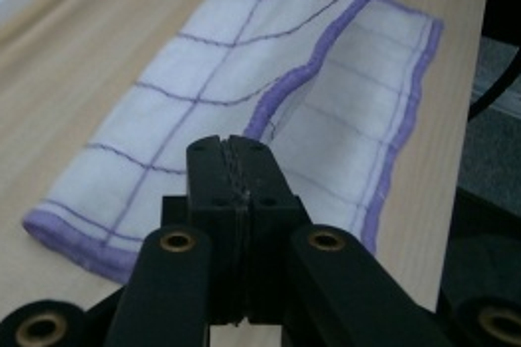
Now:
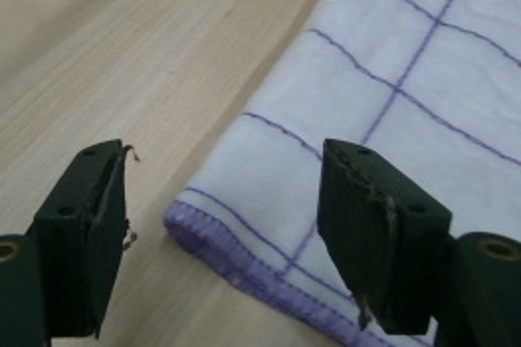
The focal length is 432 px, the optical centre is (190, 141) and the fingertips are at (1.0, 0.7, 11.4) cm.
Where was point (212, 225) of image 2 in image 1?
[55, 219]
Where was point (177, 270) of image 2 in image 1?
[34, 258]
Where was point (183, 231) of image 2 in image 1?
[35, 227]
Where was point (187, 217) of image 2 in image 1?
[37, 218]
